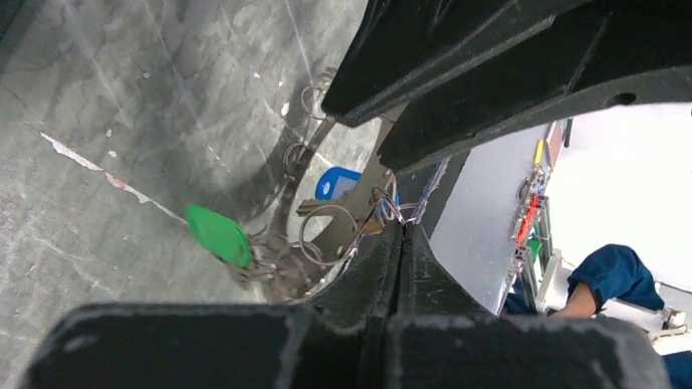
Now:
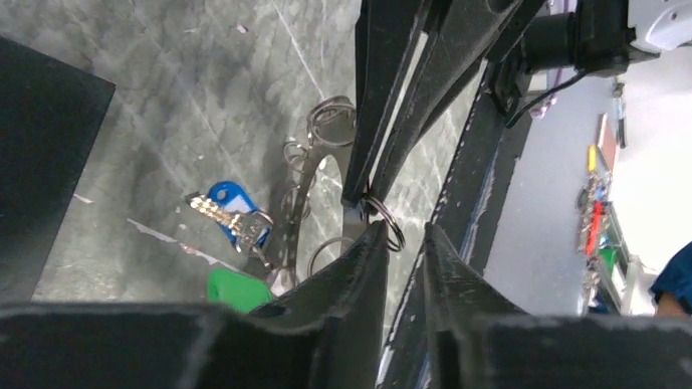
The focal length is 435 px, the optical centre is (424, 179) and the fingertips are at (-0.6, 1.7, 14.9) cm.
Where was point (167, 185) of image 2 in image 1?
[99, 100]
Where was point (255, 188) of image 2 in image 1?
[206, 124]
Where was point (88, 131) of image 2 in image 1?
[4, 10]
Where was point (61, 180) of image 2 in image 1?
out of view
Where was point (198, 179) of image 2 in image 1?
[139, 101]
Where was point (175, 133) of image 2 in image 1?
[118, 39]
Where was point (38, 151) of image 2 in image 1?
out of view
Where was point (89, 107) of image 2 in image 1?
out of view
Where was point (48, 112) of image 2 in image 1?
out of view
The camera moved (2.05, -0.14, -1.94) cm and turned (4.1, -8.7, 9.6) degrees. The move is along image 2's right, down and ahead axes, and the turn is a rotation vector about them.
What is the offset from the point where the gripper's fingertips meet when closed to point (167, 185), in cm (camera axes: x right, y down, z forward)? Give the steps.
Match in image 1: (99, 100)
Lens distortion: small
With the camera's turn undone = (99, 100) rotated by (-4.1, 8.7, -9.6) degrees = (188, 182)
Disparity in x = 188 - 167 = 21 px
Pixels from centre = 188 - 424 = -236 px
Depth = (focal length * move right - pixels from centre * move ahead) / disparity = (435 * 2.05 - (-236) * (-1.94)) / 21 = (891.75 - 457.84) / 21 = 433.91 / 21 = 20.7 cm
Right of the camera ~ -12.4 cm
Down from the camera ~ 0.3 cm
From the fingertips = (right, down, depth) - fingertips = (-12.4, 0.3, 20.7) - (-0.6, 1.7, 14.9) = (-11.8, -1.4, 5.8) cm
If I closed now, would that point be between the fingertips? no
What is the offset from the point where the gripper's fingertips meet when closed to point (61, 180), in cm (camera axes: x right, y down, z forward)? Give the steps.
Match in image 1: out of view, so can't triangulate
Estimated depth ~ 15.8 cm
Right of the camera ~ -13.4 cm
Down from the camera ~ 0.0 cm
From the fingertips = (right, down, depth) - fingertips = (-13.4, 0.0, 15.8) - (-0.6, 1.7, 14.9) = (-12.8, -1.7, 0.9) cm
If I closed now, would that point be between the fingertips? no
